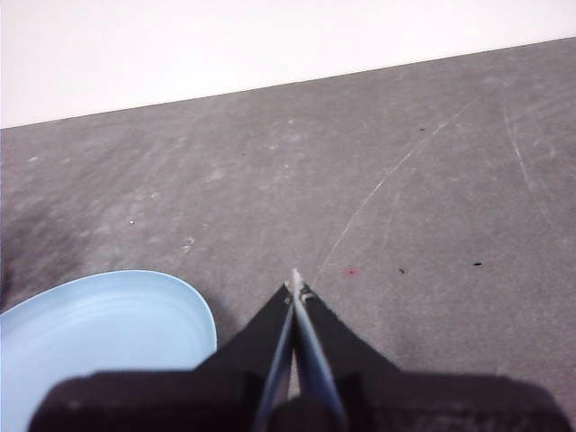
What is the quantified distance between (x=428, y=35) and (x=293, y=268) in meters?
0.555

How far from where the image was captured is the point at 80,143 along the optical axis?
672 mm

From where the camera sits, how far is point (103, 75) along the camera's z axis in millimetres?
778

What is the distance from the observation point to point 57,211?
48.3 centimetres

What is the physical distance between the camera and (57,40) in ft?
2.443

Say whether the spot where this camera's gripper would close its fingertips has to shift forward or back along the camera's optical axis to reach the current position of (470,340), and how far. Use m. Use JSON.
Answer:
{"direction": "forward", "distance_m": 0.112}

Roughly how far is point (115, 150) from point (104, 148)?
0.033 metres

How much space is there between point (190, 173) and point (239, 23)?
1.150 ft

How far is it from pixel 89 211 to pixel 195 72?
0.399 metres

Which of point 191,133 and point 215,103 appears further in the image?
point 215,103

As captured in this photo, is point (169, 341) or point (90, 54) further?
point (90, 54)

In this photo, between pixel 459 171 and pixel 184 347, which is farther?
pixel 459 171

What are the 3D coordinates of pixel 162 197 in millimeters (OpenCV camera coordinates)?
(-152, -20, 466)

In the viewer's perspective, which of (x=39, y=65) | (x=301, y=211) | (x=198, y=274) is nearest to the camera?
(x=198, y=274)

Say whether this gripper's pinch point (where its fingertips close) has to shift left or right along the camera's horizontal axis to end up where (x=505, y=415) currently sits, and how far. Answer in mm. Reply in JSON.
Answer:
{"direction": "right", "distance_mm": 28}

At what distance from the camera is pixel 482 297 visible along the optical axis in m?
0.270

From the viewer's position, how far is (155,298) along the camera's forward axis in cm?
30.9

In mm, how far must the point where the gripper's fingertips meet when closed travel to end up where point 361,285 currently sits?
173

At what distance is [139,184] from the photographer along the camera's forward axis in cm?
50.7

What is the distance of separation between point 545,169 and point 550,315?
0.179 m

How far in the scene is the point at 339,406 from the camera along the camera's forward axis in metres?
0.070

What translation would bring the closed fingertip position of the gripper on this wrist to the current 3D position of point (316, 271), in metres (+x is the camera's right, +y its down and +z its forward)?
(0.017, 0.019, 0.185)

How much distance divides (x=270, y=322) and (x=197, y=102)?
2.373ft

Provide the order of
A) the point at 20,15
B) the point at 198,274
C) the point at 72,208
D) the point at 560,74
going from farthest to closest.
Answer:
the point at 20,15
the point at 560,74
the point at 72,208
the point at 198,274

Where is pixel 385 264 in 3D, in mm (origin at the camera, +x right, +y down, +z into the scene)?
(69, 38, 311)

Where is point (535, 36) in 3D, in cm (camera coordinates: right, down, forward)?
(40.1, -29.9, 68.0)

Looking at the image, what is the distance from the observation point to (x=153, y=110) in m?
0.763
